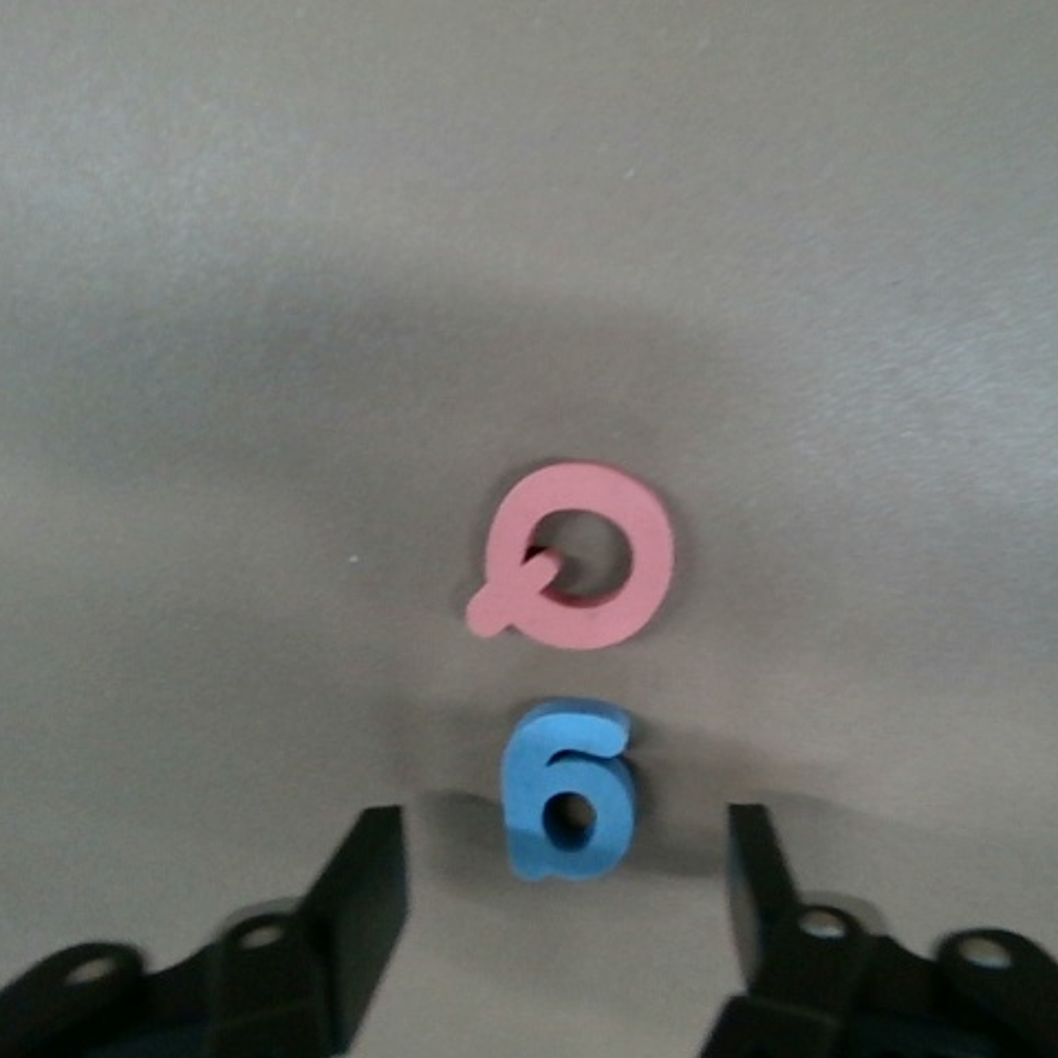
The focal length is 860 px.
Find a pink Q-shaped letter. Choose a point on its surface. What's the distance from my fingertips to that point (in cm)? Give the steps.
Where the fingertips would meet: pixel (563, 843), depth ≈ 16.4 cm
Pink Q-shaped letter: pixel (519, 600), depth ≈ 14.8 cm
Forward = object depth - fingertip depth = 14.8 - 16.4 = -1.6 cm
Right of the fingertips ≈ -0.7 cm
Down from the fingertips ≈ -4.8 cm
Straight-line distance = sqrt(forward^2 + right^2 + down^2) = sqrt((-1.6)^2 + (-0.7)^2 + (-4.8)^2) = 5.1 cm
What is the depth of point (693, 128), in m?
0.141
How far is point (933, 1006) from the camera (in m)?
0.102
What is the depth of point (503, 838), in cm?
16.4
